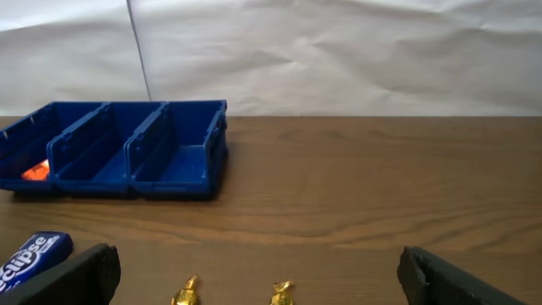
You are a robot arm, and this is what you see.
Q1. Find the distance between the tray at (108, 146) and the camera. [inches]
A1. About 18 in.

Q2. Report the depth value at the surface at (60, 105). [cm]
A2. 48 cm, roughly.

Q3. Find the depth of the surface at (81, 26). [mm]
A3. Around 540 mm.

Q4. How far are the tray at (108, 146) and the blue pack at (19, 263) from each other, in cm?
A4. Straight line: 23 cm.

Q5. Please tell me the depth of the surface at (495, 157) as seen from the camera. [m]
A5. That's 0.47 m.

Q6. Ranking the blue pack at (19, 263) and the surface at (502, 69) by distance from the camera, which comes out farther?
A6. The surface at (502, 69) is farther.

